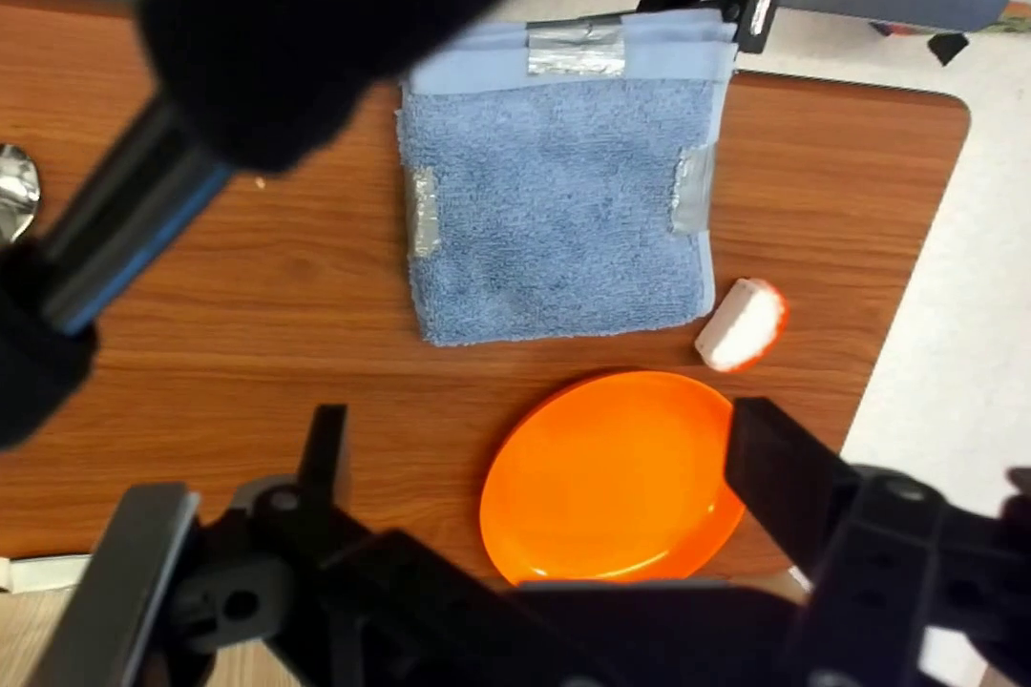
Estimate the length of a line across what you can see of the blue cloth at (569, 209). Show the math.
Physical span ≈ 14.2 cm
Edges: (565, 79), (573, 335)
Span in pixels = sqrt((573 - 565)^2 + (335 - 79)^2) = 256 px
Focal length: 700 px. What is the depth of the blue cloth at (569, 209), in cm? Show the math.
Distance = focal length * physical span / span in pixels = 700 * 14.2 / 256 = 38.8 cm
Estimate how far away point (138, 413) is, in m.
0.42
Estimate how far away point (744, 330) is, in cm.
42.3
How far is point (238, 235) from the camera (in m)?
0.38
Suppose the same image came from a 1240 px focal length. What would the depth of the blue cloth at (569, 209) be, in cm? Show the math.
Distance = focal length * physical span / span in pixels = 1240 * 14.2 / 256 = 68.8 cm
